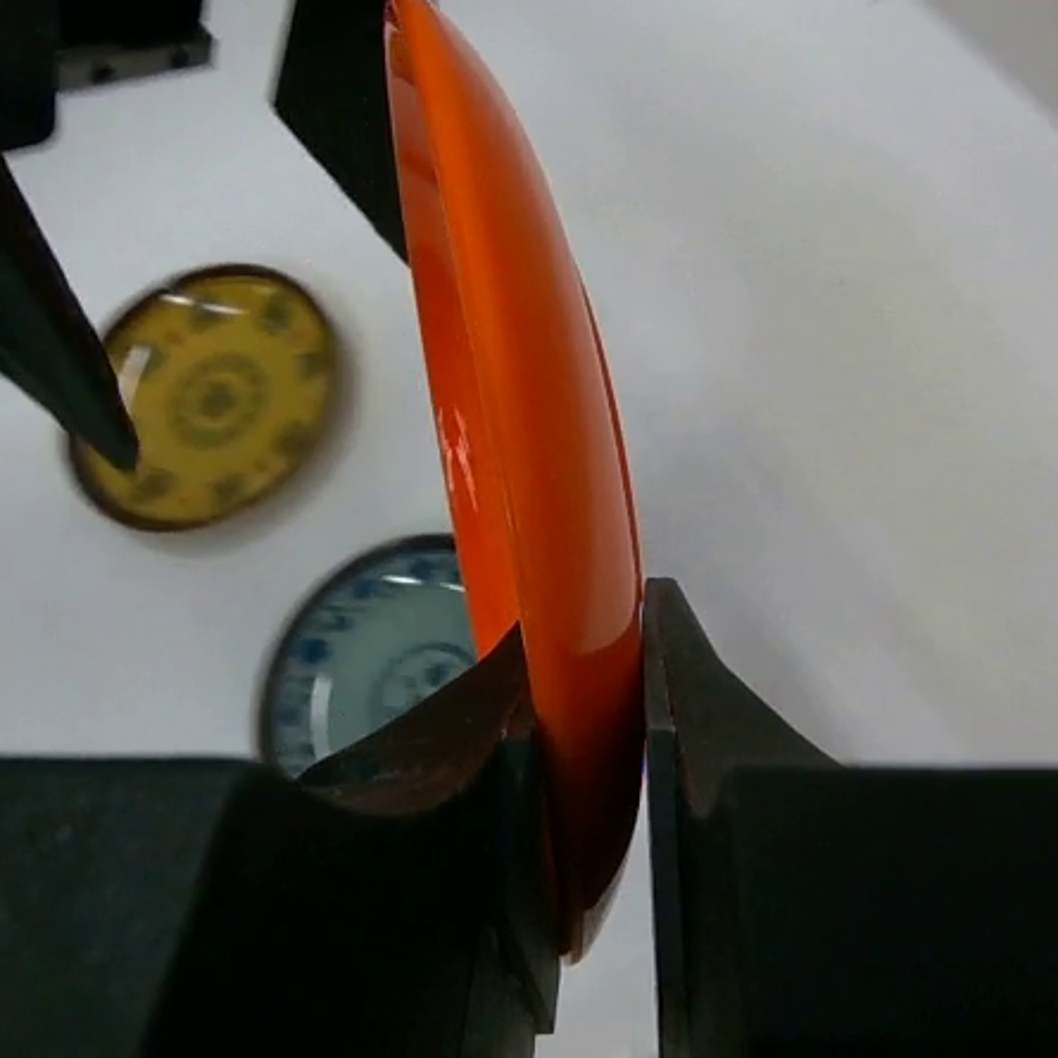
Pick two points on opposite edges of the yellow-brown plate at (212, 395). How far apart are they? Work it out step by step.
Real span: about 14.8 cm
Opposite edges: (167, 531), (259, 266)
Apparent span = sqrt((259 - 167)^2 + (531 - 266)^2) = 281 px
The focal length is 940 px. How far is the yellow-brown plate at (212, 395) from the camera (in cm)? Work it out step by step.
Depth = focal length * real span / apparent span = 940 * 14.8 / 281 = 49.5 cm
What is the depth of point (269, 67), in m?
0.571
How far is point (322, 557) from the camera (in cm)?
44.4
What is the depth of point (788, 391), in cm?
44.1
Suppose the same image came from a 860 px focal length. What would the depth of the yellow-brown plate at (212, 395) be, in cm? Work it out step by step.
Depth = focal length * real span / apparent span = 860 * 14.8 / 281 = 45.3 cm
